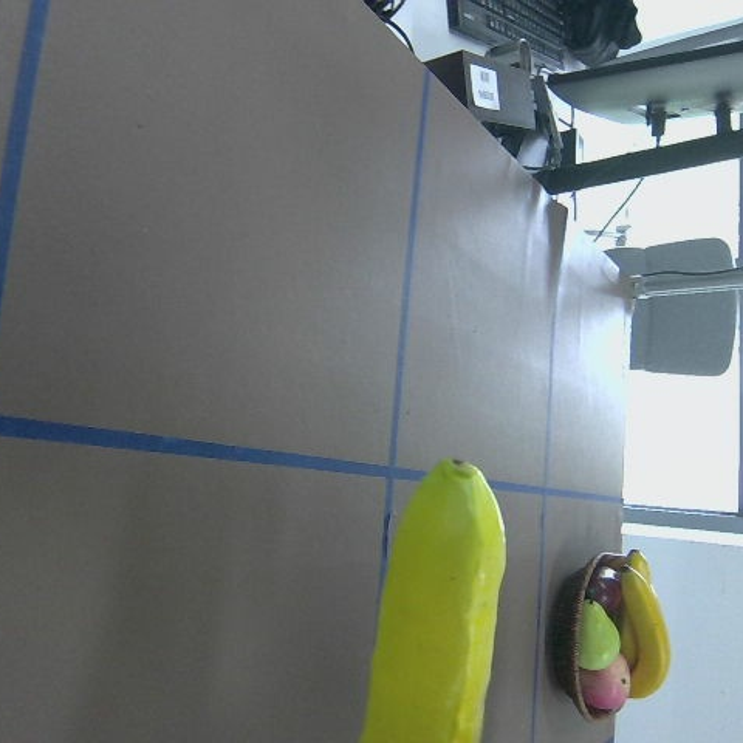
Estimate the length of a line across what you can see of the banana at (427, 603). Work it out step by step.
Physical size ~ 3.7 cm
Opposite edges: (382, 597), (496, 614)
Size in pixels = sqrt((496 - 382)**2 + (614 - 597)**2) = 115 px
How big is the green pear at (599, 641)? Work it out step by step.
Physical size ~ 8.5 cm
Opposite edges: (599, 604), (599, 669)
Size in pixels = 669 - 604 = 65 px
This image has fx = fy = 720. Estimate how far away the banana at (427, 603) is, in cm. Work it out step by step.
Depth = focal length * physical size / size in pixels = 720 * 3.7 / 115 = 23.2 cm
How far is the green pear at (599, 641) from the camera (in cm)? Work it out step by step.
Depth = focal length * physical size / size in pixels = 720 * 8.5 / 65 = 94.2 cm
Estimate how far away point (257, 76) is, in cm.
50.9
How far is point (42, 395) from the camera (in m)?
0.375
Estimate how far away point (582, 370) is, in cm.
108.9
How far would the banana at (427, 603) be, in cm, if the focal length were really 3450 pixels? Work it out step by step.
Depth = focal length * physical size / size in pixels = 3450 * 3.7 / 115 = 111.0 cm
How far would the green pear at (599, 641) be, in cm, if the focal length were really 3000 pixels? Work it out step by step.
Depth = focal length * physical size / size in pixels = 3000 * 8.5 / 65 = 392.3 cm
